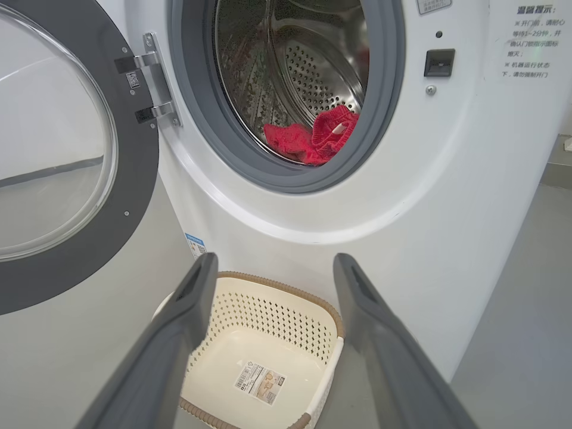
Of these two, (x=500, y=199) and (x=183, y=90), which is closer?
(x=500, y=199)

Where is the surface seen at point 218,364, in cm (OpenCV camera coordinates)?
(-11.7, 26.4, 50.4)

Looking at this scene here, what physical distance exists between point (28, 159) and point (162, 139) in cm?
19.8

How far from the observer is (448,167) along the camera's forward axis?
266 millimetres

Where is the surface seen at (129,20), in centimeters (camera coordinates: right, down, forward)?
(-22.4, -28.0, 39.7)

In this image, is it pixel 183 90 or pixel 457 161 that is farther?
pixel 183 90

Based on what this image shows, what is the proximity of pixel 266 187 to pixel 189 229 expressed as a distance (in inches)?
10.22

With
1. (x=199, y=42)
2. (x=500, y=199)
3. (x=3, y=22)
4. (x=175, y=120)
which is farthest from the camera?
(x=175, y=120)

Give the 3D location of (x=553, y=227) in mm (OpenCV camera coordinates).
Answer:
(604, 30, 680)

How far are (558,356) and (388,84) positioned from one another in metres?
0.501

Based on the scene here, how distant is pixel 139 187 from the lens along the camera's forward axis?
0.459 meters

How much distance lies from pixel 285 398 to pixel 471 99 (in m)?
0.450

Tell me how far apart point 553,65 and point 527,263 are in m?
0.550

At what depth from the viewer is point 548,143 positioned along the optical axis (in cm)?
21.8

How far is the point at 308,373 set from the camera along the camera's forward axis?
474mm

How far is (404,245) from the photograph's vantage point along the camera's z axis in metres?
0.335

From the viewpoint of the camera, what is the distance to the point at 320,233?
41.9cm

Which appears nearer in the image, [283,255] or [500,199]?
[500,199]

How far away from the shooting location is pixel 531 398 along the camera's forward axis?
412mm

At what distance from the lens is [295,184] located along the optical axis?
0.401 m

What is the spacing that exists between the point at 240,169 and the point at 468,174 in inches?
11.89

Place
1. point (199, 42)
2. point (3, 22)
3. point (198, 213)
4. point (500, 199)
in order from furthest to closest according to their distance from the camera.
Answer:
point (198, 213) > point (199, 42) > point (3, 22) > point (500, 199)

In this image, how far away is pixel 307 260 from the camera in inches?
17.67
